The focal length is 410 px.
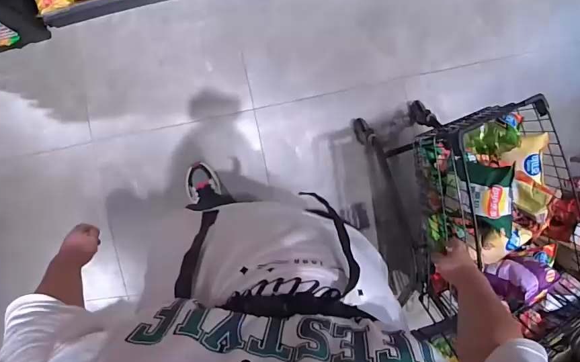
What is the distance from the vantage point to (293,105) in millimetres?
1484

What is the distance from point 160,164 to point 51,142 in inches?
17.12

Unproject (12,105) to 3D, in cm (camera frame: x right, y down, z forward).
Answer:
(-103.9, -26.8, 128.6)

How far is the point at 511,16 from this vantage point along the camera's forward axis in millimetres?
1744

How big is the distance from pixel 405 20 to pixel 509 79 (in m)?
0.625

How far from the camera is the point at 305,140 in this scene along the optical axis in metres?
1.507

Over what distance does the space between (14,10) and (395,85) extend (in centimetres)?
138.0

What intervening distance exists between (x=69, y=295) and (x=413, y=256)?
39.04 inches

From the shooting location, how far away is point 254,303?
38.4 cm

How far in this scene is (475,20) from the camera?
5.407 feet

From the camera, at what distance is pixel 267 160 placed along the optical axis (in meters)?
1.482

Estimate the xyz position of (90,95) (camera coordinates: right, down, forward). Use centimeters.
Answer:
(-71.0, -29.9, 133.2)

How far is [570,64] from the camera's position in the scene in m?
1.953

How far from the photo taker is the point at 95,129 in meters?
1.365

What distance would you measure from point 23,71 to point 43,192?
0.476 metres

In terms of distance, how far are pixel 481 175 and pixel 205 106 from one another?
0.937m

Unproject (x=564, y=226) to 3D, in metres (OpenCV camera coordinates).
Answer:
(1.264, 0.246, 1.567)

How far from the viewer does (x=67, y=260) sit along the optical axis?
2.016 ft
